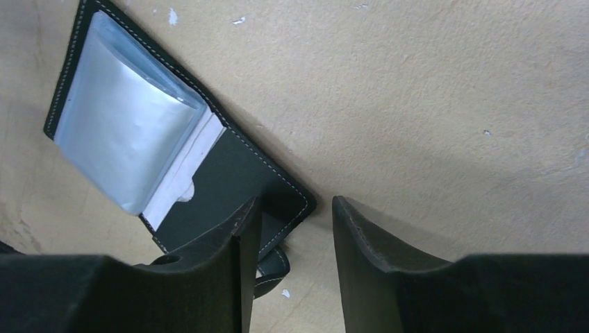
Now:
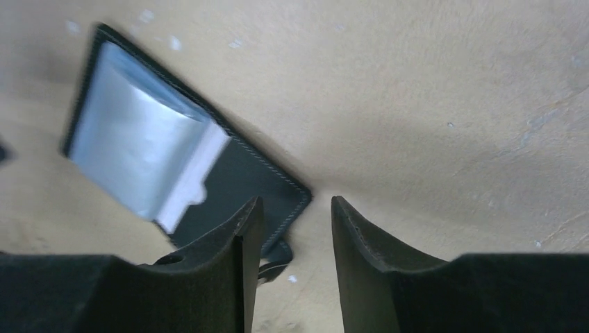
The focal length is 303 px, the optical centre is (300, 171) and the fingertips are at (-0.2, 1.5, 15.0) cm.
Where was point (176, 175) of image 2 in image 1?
[165, 166]
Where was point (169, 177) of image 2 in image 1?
[157, 168]
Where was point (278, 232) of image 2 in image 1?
[274, 240]
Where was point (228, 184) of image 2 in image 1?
[222, 181]
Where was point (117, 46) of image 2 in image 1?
[108, 15]
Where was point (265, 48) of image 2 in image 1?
[273, 28]
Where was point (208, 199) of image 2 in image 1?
[197, 196]
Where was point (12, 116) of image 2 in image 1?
out of view
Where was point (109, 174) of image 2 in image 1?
[93, 160]
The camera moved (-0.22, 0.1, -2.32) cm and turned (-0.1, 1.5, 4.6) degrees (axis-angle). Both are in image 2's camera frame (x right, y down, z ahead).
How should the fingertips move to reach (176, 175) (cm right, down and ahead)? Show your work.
Match in image 1: (165, 166)
Lens distortion: small
Corrected for the turn = (165, 166) rotated by (0.1, -1.5, -4.6) degrees = (155, 177)
Disparity in x = 155 - 176 = -21 px
Pixels from centre = 155 - 300 = -145 px
Depth = (focal length * move right - pixels from centre * move ahead) / disparity = (303 * (-0.22) - (-145) * (-2.32)) / (-21) = (-66.66 - 336.4) / (-21) = -403.06 / (-21) = 19.2 cm
Right of the camera = (x - centre x) * depth / focal length = (176 - 300) * 19.2 / 303 = -7.9 cm
Down from the camera = (y - centre y) * depth / focal length = (175 - 171) * 19.2 / 303 = 0.3 cm
Offset = (right, down, depth) - fingertips = (-7.9, 0.3, 19.2) - (-0.2, 1.5, 15.0) = (-7.7, -1.2, 4.2) cm
Between the fingers? no
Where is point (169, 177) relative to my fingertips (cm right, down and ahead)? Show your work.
Match in image 1: (157, 168)
Lens distortion: small
Corrected for the turn = (157, 168) rotated by (0.1, -1.5, -4.6) degrees = (147, 179)
Disparity in x = 147 - 169 = -22 px
Pixels from centre = 147 - 300 = -153 px
Depth = (focal length * move right - pixels from centre * move ahead) / disparity = (303 * (-0.22) - (-153) * (-2.32)) / (-22) = (-66.66 - 354.96) / (-22) = -421.62 / (-22) = 19.2 cm
Right of the camera = (x - centre x) * depth / focal length = (169 - 300) * 19.2 / 303 = -8.3 cm
Down from the camera = (y - centre y) * depth / focal length = (177 - 171) * 19.2 / 303 = 0.4 cm
Offset = (right, down, depth) - fingertips = (-8.3, 0.4, 19.2) - (-0.2, 1.5, 15.0) = (-8.1, -1.1, 4.2) cm
Between the fingers? no
